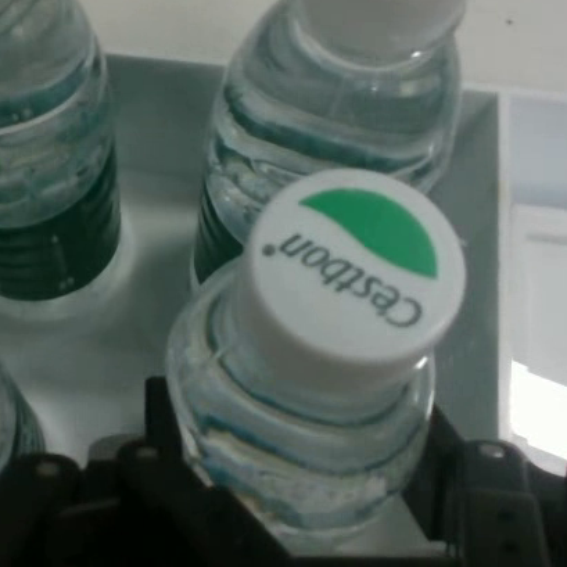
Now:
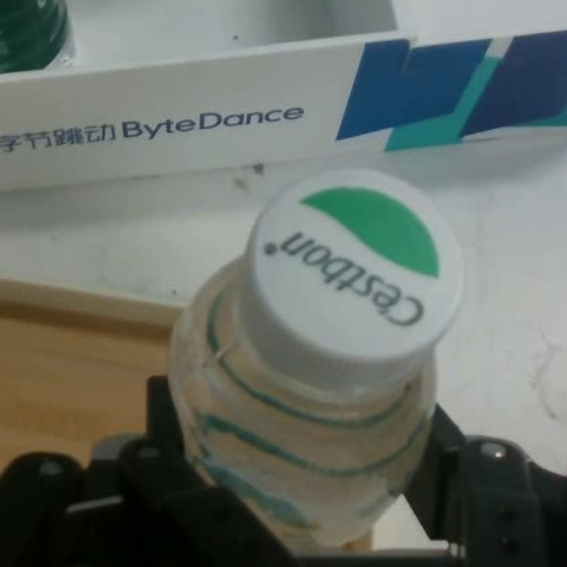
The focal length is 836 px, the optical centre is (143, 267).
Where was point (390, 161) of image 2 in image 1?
out of view
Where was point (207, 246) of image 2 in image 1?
out of view
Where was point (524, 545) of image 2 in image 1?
on the gripper
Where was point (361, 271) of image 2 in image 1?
moved
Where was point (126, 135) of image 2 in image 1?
out of view
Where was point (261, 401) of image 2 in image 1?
moved
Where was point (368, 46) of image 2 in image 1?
out of view
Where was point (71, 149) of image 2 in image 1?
out of view
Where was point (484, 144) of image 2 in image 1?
out of view
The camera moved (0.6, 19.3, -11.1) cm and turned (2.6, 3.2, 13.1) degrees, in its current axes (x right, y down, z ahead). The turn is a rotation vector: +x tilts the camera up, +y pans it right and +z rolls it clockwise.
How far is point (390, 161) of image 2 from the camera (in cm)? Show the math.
Same point in image 1: out of view, so can't triangulate
Estimated depth ≈ 37.2 cm
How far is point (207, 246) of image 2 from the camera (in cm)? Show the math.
Same point in image 1: out of view, so can't triangulate
Estimated depth ≈ 36.1 cm
